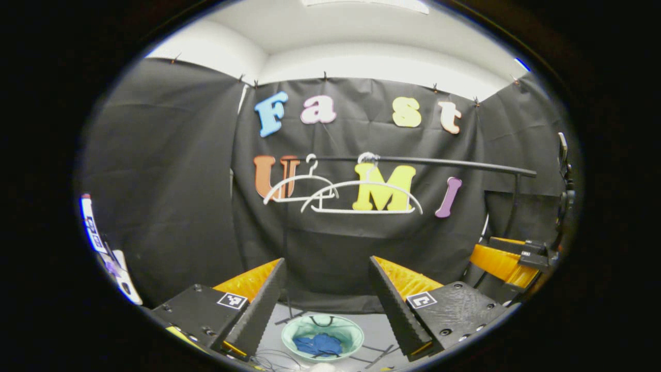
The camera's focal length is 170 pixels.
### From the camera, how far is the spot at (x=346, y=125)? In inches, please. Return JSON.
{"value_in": 34.0}

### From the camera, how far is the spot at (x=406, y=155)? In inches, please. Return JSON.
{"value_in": 32.6}

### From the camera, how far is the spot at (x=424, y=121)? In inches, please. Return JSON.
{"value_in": 30.7}

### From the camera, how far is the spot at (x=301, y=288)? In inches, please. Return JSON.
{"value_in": 38.9}

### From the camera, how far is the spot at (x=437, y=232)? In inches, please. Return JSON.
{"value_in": 30.9}

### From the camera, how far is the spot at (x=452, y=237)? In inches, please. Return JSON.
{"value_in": 29.3}

